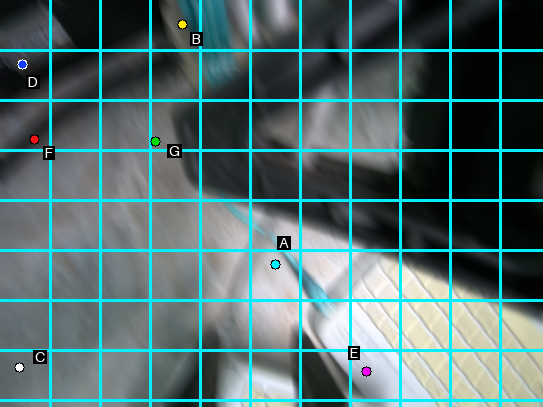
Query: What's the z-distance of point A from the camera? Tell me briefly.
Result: The depth is 15.9 centimetres.
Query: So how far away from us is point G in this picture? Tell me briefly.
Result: It's about 15.2 centimetres away.
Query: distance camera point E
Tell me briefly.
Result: 16.1 centimetres from the camera.
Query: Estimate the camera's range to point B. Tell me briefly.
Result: Roughly 13.3 centimetres from the viewpoint.
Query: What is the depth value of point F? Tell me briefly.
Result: Approximately 13.3 centimetres.
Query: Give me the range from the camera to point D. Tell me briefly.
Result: About 11.5 centimetres.
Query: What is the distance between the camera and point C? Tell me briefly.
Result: Its depth is about 12.1 centimetres.
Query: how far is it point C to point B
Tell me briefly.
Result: Roughly 21.0 centimetres in a straight line.
